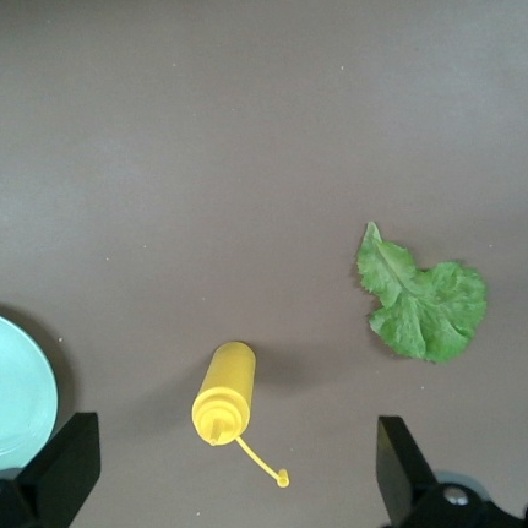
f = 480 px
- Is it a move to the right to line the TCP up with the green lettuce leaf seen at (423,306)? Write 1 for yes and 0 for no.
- 1
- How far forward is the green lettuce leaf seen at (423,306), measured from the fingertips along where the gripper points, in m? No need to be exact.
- 0.34 metres
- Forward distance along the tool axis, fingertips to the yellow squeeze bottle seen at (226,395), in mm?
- 217 millimetres
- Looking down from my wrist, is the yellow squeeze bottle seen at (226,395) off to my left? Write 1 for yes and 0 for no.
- 1
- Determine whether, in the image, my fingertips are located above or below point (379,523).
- above
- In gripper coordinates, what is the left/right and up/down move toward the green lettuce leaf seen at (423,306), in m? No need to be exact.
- right: 0.18 metres, down: 0.04 metres
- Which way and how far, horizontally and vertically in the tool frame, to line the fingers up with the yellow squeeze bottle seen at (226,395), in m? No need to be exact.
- left: 0.03 metres, down: 0.08 metres
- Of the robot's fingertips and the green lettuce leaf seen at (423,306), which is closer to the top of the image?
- the green lettuce leaf seen at (423,306)
